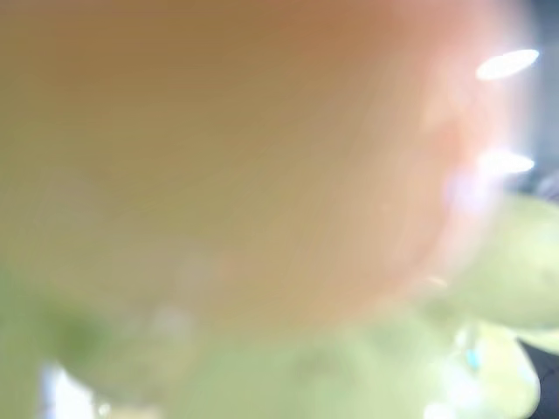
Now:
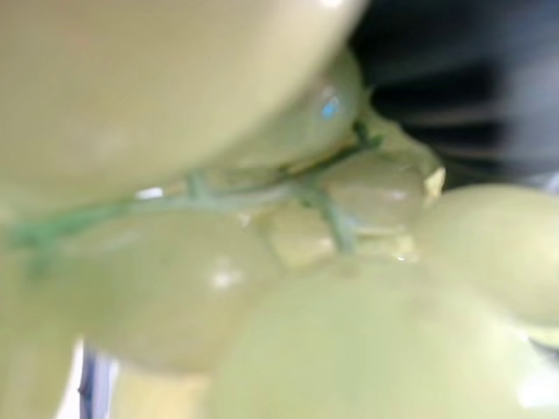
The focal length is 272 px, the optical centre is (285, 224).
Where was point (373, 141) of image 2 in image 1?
out of view
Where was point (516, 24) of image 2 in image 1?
out of view
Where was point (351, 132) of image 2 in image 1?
out of view
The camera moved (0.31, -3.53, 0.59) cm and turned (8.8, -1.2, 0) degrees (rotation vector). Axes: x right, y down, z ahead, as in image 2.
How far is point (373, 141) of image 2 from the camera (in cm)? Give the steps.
Match in image 1: out of view, so can't triangulate
Estimated depth ≈ 8.2 cm
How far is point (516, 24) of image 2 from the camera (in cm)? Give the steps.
Match in image 1: out of view, so can't triangulate
Estimated depth ≈ 4.7 cm
